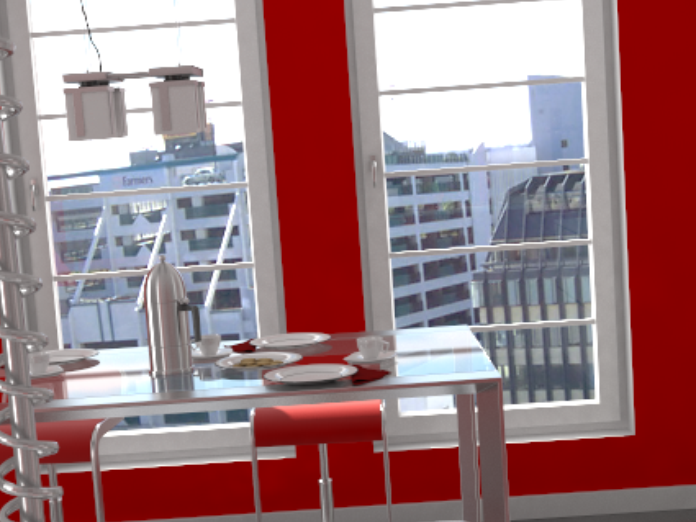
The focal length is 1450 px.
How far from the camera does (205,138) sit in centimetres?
555

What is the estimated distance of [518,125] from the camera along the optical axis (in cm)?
556

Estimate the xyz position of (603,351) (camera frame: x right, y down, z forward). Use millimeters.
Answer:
(988, 350, 5637)

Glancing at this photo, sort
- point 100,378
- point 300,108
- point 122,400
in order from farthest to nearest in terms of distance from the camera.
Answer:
point 300,108, point 100,378, point 122,400

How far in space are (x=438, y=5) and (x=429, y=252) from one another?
0.93 meters

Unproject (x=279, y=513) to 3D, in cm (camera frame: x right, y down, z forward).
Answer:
(-27, 97, 556)

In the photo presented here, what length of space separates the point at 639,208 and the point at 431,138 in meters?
0.82

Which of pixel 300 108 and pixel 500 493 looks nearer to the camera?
pixel 500 493

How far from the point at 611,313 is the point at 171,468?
1.80m

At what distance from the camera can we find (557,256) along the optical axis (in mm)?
5614

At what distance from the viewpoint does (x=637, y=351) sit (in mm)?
5530

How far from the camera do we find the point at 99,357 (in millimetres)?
3828

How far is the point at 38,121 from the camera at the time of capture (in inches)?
218

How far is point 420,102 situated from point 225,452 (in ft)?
5.11

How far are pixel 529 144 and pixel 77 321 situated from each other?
187cm

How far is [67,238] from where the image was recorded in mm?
5584

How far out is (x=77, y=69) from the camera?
5.52 metres

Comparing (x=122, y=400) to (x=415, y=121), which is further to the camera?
(x=415, y=121)

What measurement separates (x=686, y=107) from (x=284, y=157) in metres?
1.51

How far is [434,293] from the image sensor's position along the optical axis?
18.5 feet

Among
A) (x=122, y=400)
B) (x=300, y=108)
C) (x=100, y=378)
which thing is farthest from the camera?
(x=300, y=108)

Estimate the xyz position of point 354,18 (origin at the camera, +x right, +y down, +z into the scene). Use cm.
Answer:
(2, -91, 550)

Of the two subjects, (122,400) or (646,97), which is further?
(646,97)
